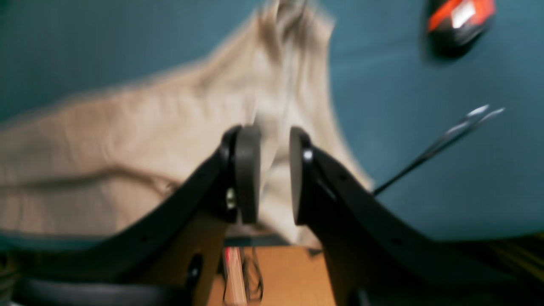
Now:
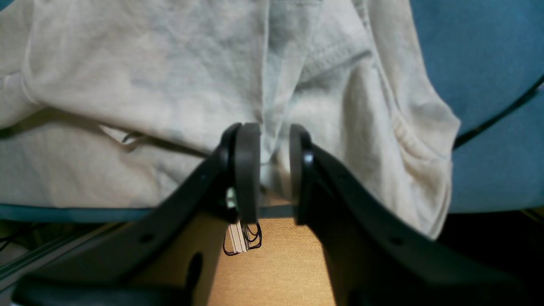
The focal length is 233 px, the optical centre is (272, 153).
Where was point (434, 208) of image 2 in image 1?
hidden
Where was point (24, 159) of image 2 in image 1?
[90, 202]
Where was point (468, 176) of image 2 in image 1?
hidden
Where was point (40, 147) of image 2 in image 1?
[104, 194]
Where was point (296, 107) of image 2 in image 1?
[274, 172]
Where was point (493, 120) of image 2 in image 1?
[391, 181]
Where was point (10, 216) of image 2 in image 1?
[67, 247]
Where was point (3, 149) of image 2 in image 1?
[75, 195]
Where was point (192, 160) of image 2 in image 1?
hidden
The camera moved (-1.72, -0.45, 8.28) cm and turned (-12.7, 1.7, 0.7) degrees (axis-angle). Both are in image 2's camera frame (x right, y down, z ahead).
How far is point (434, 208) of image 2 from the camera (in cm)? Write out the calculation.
Match in image 1: hidden, so can't triangulate
Depth by eye ≈ 11.3 cm
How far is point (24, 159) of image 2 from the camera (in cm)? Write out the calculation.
Match in image 1: (90, 202)
Lens distortion: small
Without the rotation = (90, 202) rotated by (12.7, -1.7, -0.7) degrees = (83, 152)
Parallax in x = 83 - 24 = 59 px
Pixels from centre = 83 - 272 = -189 px
Depth = (focal length × move right - pixels from centre × move ahead) / parallax = (233 × (-1.72) - (-189) × 8.28) / 59 = (-400.76 - (-1564.92)) / 59 = 1164.16 / 59 = 19.7 cm
